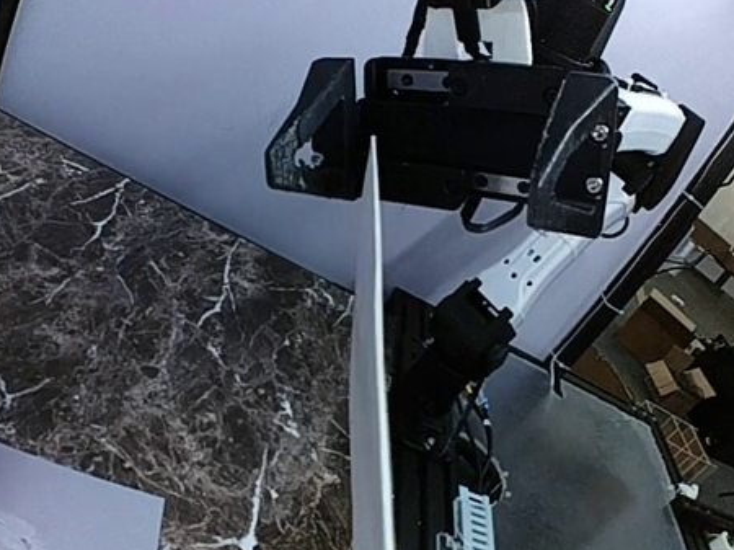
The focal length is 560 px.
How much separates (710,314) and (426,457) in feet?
13.928

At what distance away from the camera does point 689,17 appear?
0.597 meters

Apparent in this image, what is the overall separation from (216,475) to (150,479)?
5.6cm

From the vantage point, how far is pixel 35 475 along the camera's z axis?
0.331 meters

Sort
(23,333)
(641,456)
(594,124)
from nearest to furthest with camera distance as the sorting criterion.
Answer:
(594,124), (23,333), (641,456)

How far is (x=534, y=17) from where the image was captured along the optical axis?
27.0 cm

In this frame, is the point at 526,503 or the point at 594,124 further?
the point at 526,503

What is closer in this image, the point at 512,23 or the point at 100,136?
the point at 512,23

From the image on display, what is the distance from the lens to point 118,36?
2.227 feet

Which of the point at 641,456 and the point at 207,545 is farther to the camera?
the point at 641,456

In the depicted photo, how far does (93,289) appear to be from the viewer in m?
0.509

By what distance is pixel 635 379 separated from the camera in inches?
122.09

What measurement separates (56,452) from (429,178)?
32.9 cm

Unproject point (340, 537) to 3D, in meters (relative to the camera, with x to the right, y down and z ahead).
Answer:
(-0.023, 0.217, 0.430)

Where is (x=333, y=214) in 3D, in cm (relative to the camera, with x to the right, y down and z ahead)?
(-4.7, -8.4, 78.1)

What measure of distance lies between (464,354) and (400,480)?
14.3 cm

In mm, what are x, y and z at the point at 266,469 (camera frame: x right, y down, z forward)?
(-86, 165, 454)

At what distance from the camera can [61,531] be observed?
12.28 inches

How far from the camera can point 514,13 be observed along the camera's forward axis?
9.03 inches

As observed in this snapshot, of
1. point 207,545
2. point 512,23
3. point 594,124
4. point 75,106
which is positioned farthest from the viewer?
point 75,106

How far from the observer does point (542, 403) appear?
77.2cm

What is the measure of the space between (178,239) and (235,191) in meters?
0.149

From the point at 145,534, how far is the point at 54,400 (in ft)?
0.431
